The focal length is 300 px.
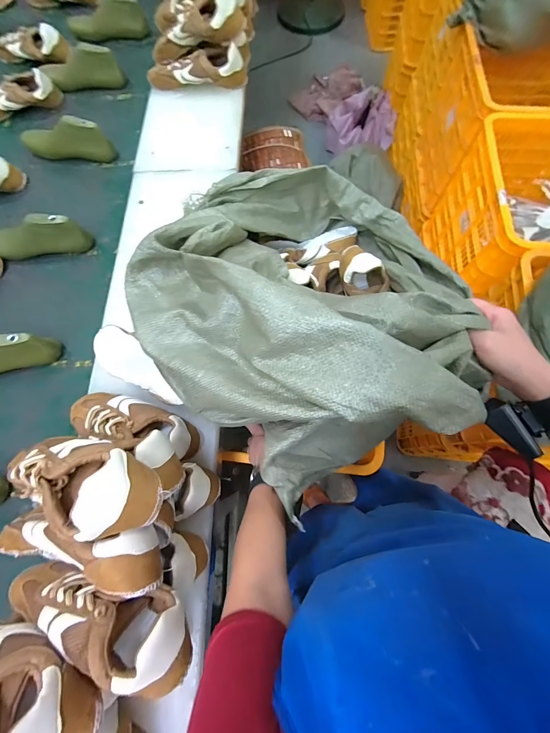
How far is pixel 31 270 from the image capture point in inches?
27.73

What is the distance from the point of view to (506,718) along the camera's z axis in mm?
138

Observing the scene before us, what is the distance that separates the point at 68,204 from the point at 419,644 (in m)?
1.010

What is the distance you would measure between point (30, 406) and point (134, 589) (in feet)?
1.525

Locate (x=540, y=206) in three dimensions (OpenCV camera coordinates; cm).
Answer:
(81.4, -49.1, 93.1)

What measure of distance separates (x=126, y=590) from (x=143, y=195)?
749mm

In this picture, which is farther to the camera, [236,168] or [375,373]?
[236,168]

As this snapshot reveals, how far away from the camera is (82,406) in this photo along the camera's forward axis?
1.699ft

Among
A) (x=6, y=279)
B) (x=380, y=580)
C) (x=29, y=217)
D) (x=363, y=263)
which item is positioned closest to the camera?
(x=380, y=580)

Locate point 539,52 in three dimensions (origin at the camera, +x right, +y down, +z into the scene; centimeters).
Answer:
(86.8, -102.8, 99.5)

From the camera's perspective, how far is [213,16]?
681mm

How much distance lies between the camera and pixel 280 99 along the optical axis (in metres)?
2.116

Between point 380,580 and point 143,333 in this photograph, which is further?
point 143,333

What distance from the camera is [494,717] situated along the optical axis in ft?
0.459

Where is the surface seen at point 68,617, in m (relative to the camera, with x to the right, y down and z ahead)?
(-0.222, 0.269, 0.326)

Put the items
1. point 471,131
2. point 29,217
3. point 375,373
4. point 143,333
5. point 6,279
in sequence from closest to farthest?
1. point 375,373
2. point 143,333
3. point 29,217
4. point 6,279
5. point 471,131

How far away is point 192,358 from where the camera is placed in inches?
15.34

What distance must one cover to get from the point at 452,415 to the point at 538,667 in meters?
0.185

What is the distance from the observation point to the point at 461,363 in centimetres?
31.5

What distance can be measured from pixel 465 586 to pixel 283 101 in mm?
2753

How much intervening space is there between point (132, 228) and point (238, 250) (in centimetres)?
34.3

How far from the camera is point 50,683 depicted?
280 millimetres
